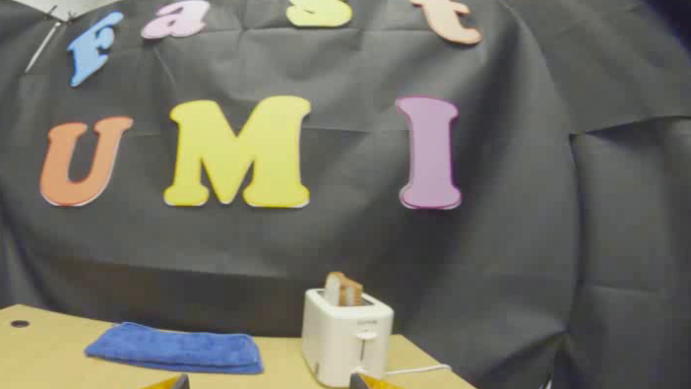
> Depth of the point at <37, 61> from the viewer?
~0.678 metres
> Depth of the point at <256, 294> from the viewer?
~0.664 metres
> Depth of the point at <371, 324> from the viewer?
~0.460 metres
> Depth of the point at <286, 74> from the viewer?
~0.771 metres
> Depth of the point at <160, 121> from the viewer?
~0.721 metres
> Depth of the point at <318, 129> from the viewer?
~0.736 metres
